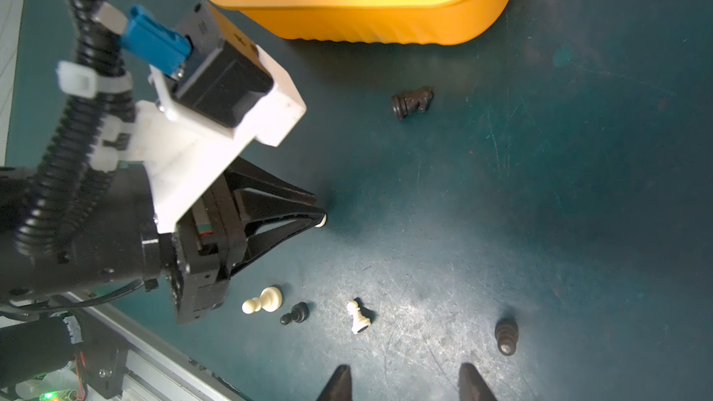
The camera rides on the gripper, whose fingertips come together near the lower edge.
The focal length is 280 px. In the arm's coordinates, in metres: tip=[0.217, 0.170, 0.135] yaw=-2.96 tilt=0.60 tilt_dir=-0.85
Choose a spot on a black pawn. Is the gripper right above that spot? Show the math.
Black pawn: at (506, 331)
Where the gripper would land: (452, 301)
Offset right in the picture: about 0.038 m
Offset up in the picture: about -0.014 m
Picture right, in the arm's axes = (cos(yaw), sin(yaw)) = (cos(-2.96), sin(-2.96)) = (-0.984, -0.181)
Picture up, in the arm's axes = (-sin(yaw), cos(yaw)) = (0.181, -0.984)
Move = offset right * picture right + offset up * picture up = 0.038 * (-0.984, -0.181) + (-0.014) * (0.181, -0.984) = (-0.040, 0.007) m
Goal = tip + move = (0.217, 0.170) + (-0.040, 0.007) = (0.177, 0.177) m
Length of the move = sqrt((-0.040)^2 + 0.007^2) = 0.041 m
Lined up (within 0.02 m)? 0.041 >= 0.02, so no
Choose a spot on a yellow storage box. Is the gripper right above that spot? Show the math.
Yellow storage box: at (372, 11)
Where the gripper would land: (452, 301)
Offset right in the picture: about -0.039 m
Offset up in the picture: about 0.177 m
Picture right, in the arm's axes = (cos(yaw), sin(yaw)) = (cos(-2.96), sin(-2.96)) = (-0.984, -0.181)
Picture up, in the arm's axes = (-sin(yaw), cos(yaw)) = (0.181, -0.984)
Move = offset right * picture right + offset up * picture up = -0.039 * (-0.984, -0.181) + 0.177 * (0.181, -0.984) = (0.070, -0.167) m
Goal = tip + move = (0.217, 0.170) + (0.070, -0.167) = (0.287, 0.003) m
Length of the move = sqrt(0.070^2 + (-0.167)^2) = 0.181 m
Lined up (within 0.02 m)? 0.181 >= 0.02, so no
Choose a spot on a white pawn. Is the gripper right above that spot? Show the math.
White pawn: at (270, 300)
Where the gripper would land: (452, 301)
Offset right in the picture: about -0.166 m
Offset up in the picture: about -0.009 m
Picture right, in the arm's axes = (cos(yaw), sin(yaw)) = (cos(-2.96), sin(-2.96)) = (-0.984, -0.181)
Picture up, in the arm's axes = (-sin(yaw), cos(yaw)) = (0.181, -0.984)
Move = offset right * picture right + offset up * picture up = -0.166 * (-0.984, -0.181) + (-0.009) * (0.181, -0.984) = (0.162, 0.039) m
Goal = tip + move = (0.217, 0.170) + (0.162, 0.039) = (0.379, 0.209) m
Length of the move = sqrt(0.162^2 + 0.039^2) = 0.167 m
Lined up (within 0.02 m)? 0.167 >= 0.02, so no
